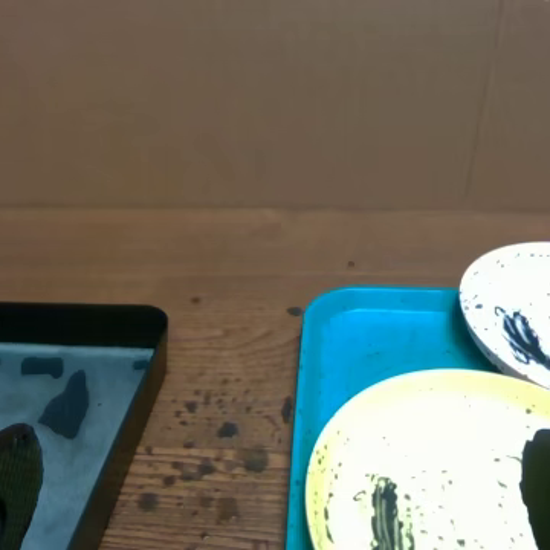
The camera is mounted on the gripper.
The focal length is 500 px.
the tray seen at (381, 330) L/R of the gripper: right
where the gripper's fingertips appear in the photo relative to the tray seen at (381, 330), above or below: below
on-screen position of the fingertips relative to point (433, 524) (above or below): above
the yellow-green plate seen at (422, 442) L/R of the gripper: right
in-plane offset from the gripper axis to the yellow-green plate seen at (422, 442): 8 cm right, then 14 cm down
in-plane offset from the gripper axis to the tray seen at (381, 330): 8 cm right, then 14 cm down
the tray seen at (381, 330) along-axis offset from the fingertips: 26 cm
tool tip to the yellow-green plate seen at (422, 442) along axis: 15 cm
